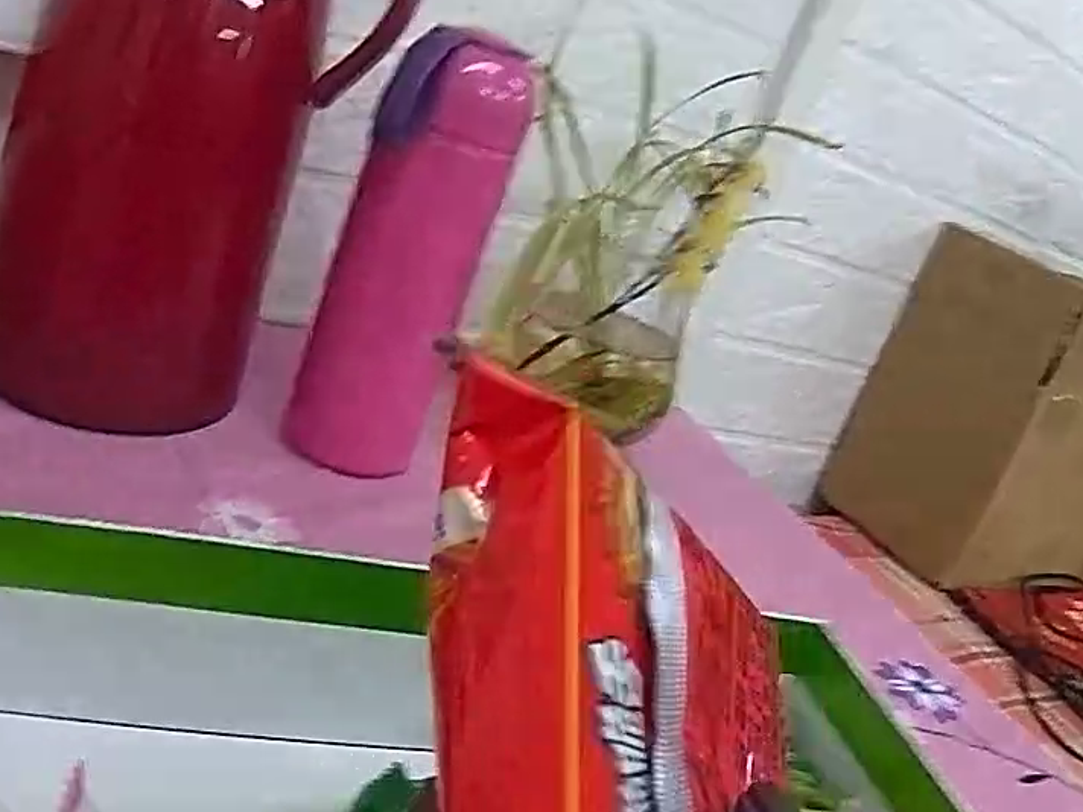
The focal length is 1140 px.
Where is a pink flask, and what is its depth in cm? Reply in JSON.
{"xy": [455, 111], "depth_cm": 42.5}
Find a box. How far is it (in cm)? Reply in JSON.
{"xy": [1004, 441], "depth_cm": 79.4}
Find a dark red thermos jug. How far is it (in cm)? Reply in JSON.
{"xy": [160, 117], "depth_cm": 40.5}
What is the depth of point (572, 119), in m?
0.629
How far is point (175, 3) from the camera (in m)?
0.387
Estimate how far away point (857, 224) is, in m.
0.792
